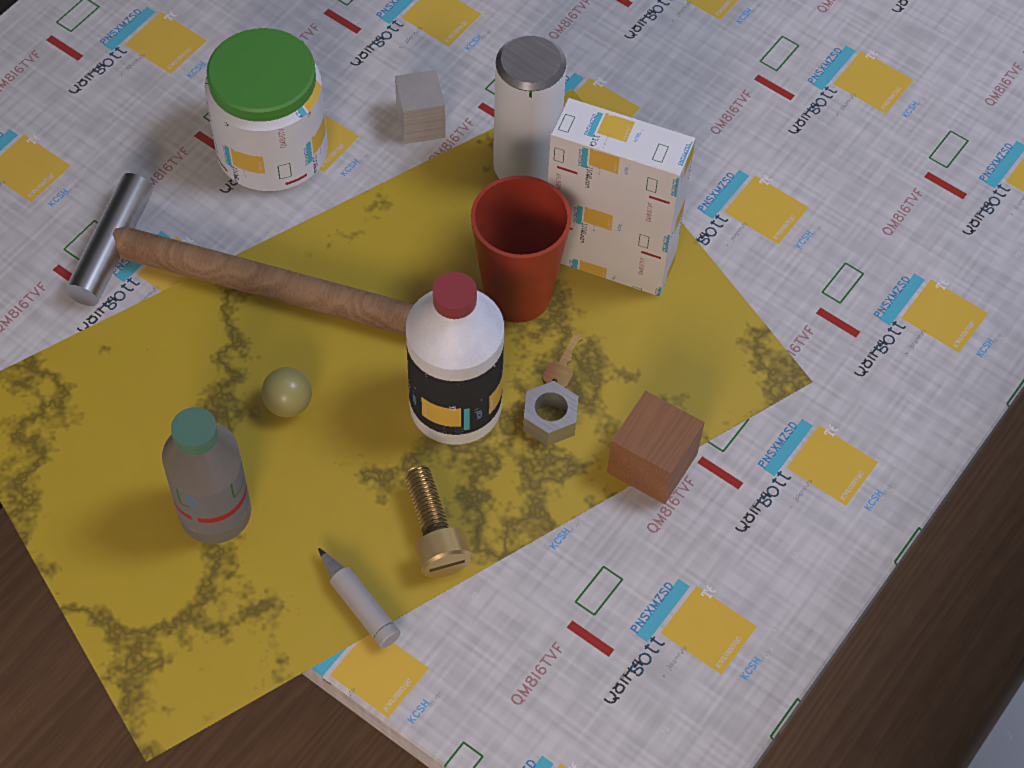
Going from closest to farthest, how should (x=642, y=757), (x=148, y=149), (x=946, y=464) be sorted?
(x=642, y=757) < (x=946, y=464) < (x=148, y=149)

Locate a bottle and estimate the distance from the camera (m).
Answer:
(455, 361), 1.309 m

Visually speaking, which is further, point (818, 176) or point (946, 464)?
point (818, 176)

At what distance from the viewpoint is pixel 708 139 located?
1.55 meters

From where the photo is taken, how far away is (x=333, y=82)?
1.57 m

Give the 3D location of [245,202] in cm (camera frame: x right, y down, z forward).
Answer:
(-21.2, -14.4, 151.2)

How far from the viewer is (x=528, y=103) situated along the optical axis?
1.42 meters

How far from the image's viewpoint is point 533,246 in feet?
4.78

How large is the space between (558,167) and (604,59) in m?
0.24

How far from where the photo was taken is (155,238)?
1.46 m

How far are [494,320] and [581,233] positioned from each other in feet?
0.51

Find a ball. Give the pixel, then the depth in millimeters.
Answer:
(286,392), 1384 millimeters

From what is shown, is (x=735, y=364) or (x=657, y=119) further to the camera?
(x=657, y=119)

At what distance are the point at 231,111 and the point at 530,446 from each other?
1.114ft

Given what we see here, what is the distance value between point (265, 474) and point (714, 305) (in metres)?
0.37

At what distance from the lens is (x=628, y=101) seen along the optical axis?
61.84 inches

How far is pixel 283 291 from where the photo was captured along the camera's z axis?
144.4cm

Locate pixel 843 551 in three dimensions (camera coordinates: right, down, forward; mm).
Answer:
(238, 120, 1369)

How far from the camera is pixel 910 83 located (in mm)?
1587
